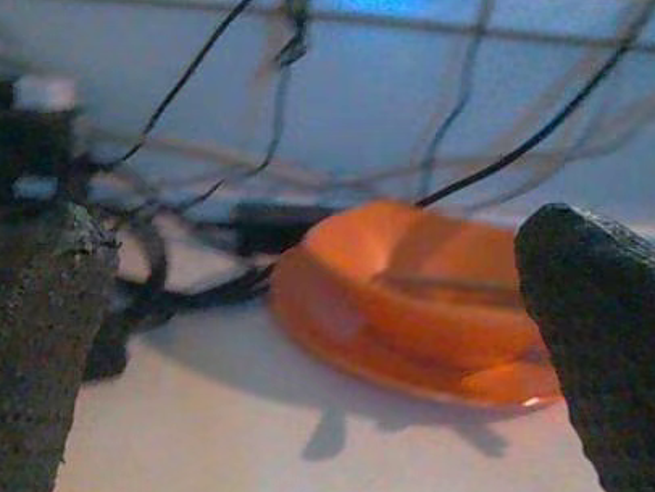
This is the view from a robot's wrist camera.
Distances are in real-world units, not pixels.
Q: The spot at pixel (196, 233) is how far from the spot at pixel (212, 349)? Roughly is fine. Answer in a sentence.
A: The vector from the spot at pixel (212, 349) to the spot at pixel (196, 233) has a length of 0.19 meters.
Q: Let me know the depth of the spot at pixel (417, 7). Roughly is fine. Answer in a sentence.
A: The scene depth at the spot at pixel (417, 7) is 0.54 meters.
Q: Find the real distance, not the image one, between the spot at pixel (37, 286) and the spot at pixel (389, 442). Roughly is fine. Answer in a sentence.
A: In the real scene, the spot at pixel (37, 286) and the spot at pixel (389, 442) are separated by 0.29 meters, point to point.
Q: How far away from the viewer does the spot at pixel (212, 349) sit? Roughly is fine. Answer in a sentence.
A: Relative to the camera, the spot at pixel (212, 349) sits at a depth of 0.40 meters.
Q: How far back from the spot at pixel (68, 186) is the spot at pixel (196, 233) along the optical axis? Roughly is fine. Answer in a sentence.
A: The spot at pixel (196, 233) is more remote from the camera than the spot at pixel (68, 186) by 0.07 meters.
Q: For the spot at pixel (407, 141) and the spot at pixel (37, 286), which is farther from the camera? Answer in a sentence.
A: Between the spot at pixel (407, 141) and the spot at pixel (37, 286), the one lying at greater depth is the spot at pixel (407, 141).
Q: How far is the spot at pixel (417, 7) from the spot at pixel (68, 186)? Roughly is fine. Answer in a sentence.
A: Measured point to point, the spot at pixel (417, 7) and the spot at pixel (68, 186) are 0.32 meters apart.
